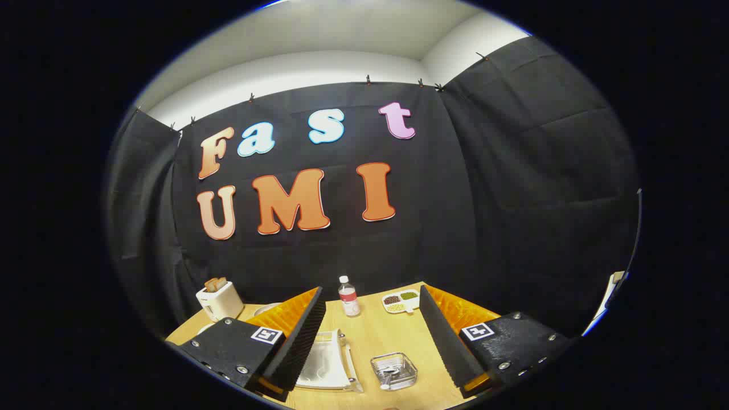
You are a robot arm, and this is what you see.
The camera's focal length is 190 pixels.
Find the depth of the surface at (278, 221).
~741 millimeters
please estimate depth for the surface at (269, 110)
~765 millimeters
Could you estimate how far the surface at (283, 266) is from the camera?
~724 millimeters
Give me the direct distance from the surface at (278, 152) to the surface at (283, 266).
~599 millimeters
I want to know how far the surface at (371, 269) is from the camera.
~777 millimeters
How far from the camera would you say the surface at (278, 152) is?
~760 millimeters
Find the distance between the surface at (462, 105) and the camera.
~797 millimeters
